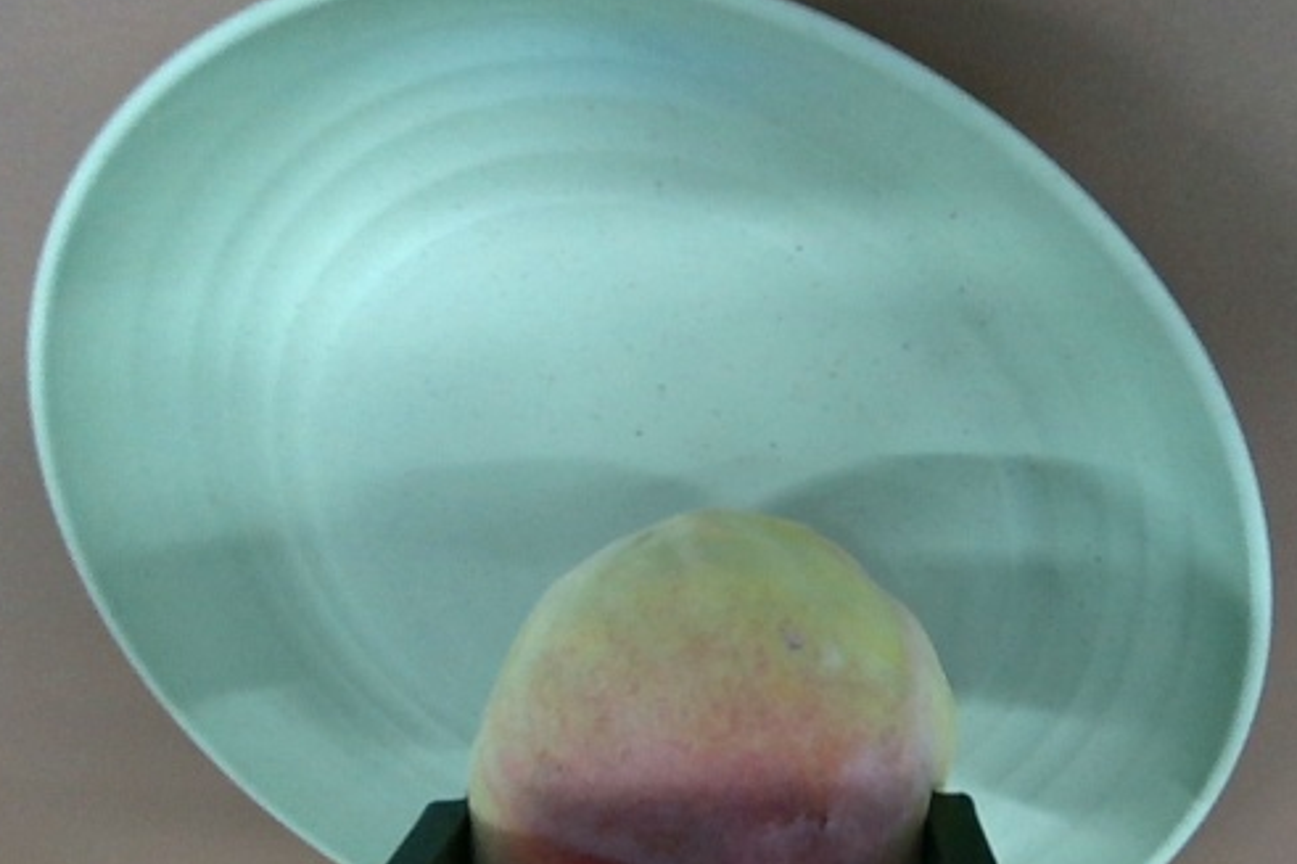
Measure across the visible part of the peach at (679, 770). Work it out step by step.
True size ≈ 6.2 cm
Edges: (485, 719), (921, 835)
Size in pixels = √((921 - 485)² + (835 - 719)²) = 451 px
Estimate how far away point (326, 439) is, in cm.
20.1
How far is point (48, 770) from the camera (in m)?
0.293
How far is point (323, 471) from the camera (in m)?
0.205
